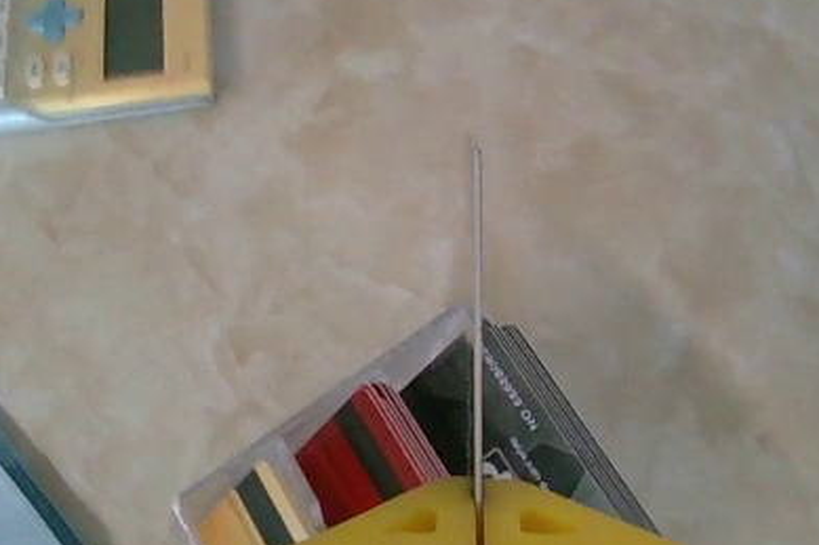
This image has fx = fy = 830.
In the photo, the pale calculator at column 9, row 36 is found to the left of the gripper.
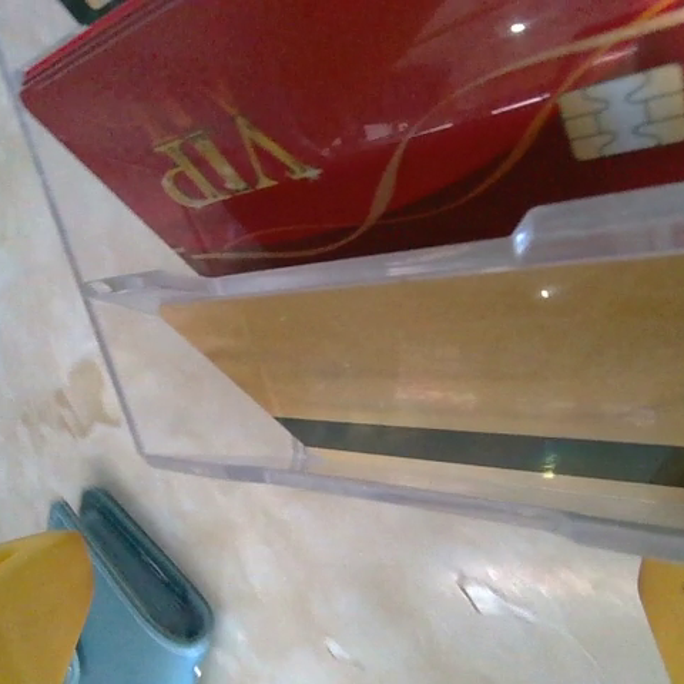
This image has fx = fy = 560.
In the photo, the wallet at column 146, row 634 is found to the left of the gripper.
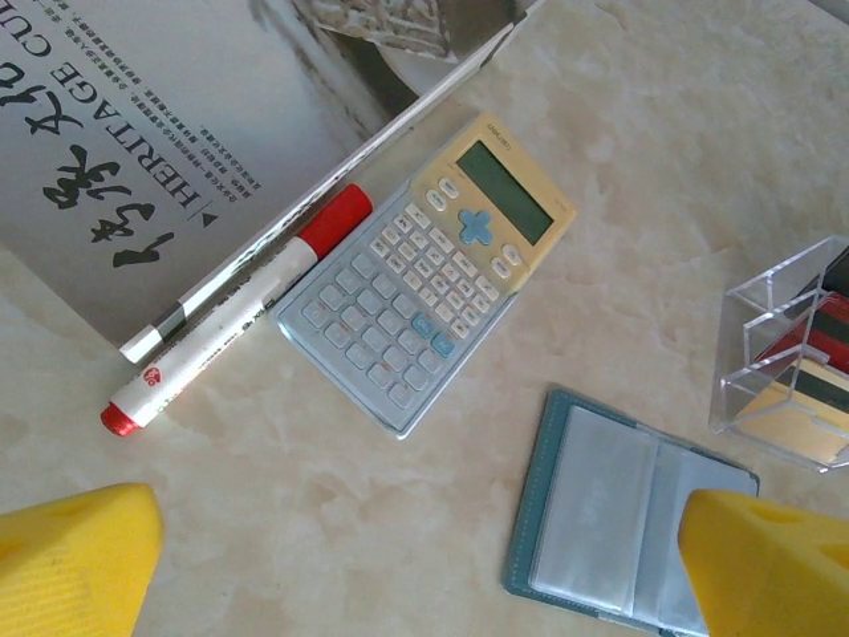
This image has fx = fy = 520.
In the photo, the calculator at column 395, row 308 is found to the left of the gripper.
